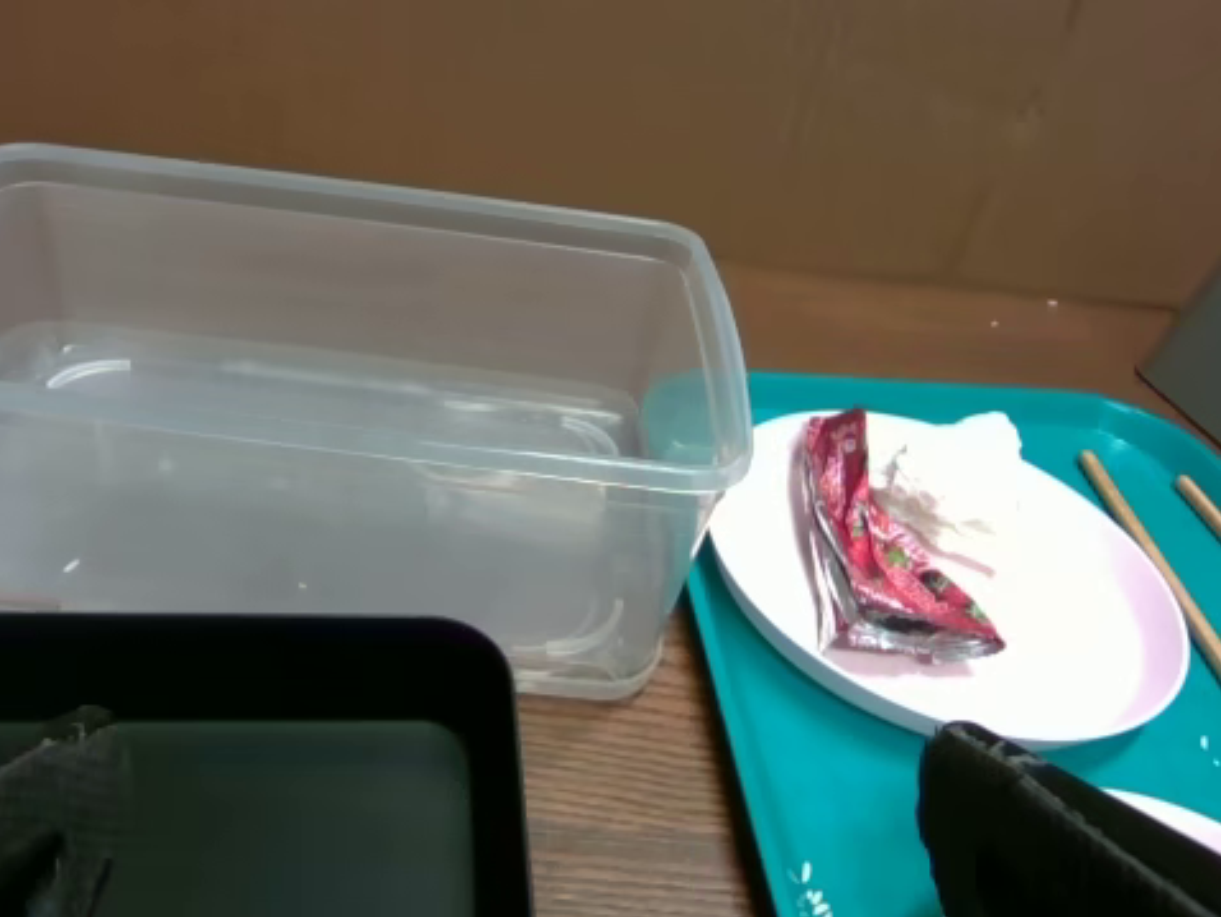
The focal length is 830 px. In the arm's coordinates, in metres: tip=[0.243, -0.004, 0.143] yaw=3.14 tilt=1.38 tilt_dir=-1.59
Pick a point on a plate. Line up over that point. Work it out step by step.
Plate: pixel (1084, 675)
Going straight down, the gripper lands: below the picture
Offset right in the picture: about 0.227 m
Offset up in the picture: about 0.142 m
Picture right, in the arm's axes = (cos(yaw), sin(yaw)) = (cos(3.14), sin(3.14)) = (-1.000, 0.002)
Picture up, in the arm's axes = (-sin(yaw), cos(yaw)) = (-0.002, -1.000)
Move = offset right * picture right + offset up * picture up = 0.227 * (-1.000, 0.002) + 0.142 * (-0.002, -1.000) = (-0.227, -0.142) m
Target = tip + move = (0.243, -0.004) + (-0.227, -0.142) = (0.016, -0.146) m
Length of the move = sqrt((-0.227)^2 + (-0.142)^2) = 0.268 m
Lined up to begin with (within 0.02 m)? 0.268 >= 0.02, so no
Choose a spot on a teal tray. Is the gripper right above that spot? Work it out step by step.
Teal tray: pixel (823, 757)
Going straight down, the gripper lands: below the picture
Offset right in the picture: about 0.118 m
Offset up in the picture: about 0.106 m
Picture right, in the arm's axes = (cos(yaw), sin(yaw)) = (cos(3.14), sin(3.14)) = (-1.000, 0.002)
Picture up, in the arm's axes = (-sin(yaw), cos(yaw)) = (-0.002, -1.000)
Move = offset right * picture right + offset up * picture up = 0.118 * (-1.000, 0.002) + 0.106 * (-0.002, -1.000) = (-0.118, -0.106) m
Target = tip + move = (0.243, -0.004) + (-0.118, -0.106) = (0.125, -0.110) m
Length of the move = sqrt((-0.118)^2 + (-0.106)^2) = 0.159 m
Lined up (within 0.02 m)? 0.159 >= 0.02, so no
